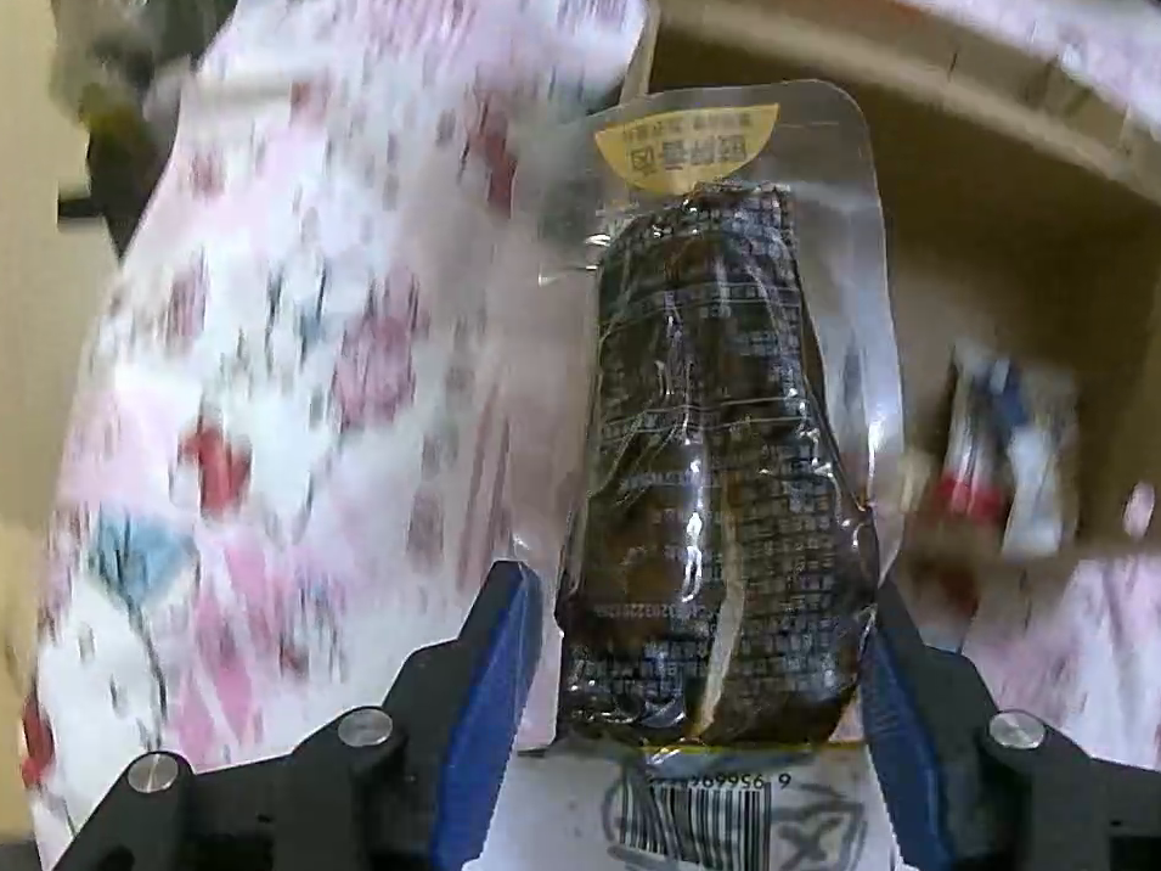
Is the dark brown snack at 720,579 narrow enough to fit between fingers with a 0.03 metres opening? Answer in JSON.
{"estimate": false}
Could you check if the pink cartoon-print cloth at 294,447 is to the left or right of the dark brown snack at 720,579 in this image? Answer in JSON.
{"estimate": "left"}
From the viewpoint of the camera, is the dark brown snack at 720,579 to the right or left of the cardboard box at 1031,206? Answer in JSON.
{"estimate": "left"}
